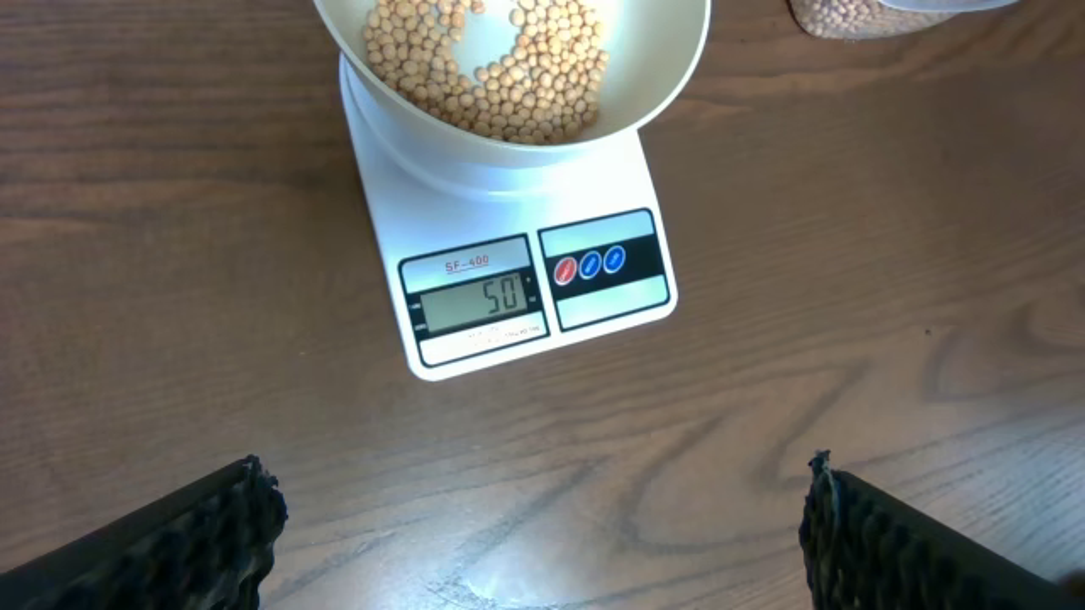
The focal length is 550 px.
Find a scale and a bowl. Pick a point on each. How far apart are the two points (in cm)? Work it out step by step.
Scale: pixel (529, 270), depth ≈ 28.6 cm
Bowl: pixel (656, 31), depth ≈ 25.5 cm
Offset across the image ≈ 12.5 cm
Depth offset = 28.6 - 25.5 = 3.1 cm
Total distance = sqrt(offset across the image^2 + depth offset^2) = sqrt(12.5^2 + 3.1^2) = 12.9 cm
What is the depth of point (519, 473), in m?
0.29
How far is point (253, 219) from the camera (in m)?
0.27
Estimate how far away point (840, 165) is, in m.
0.37
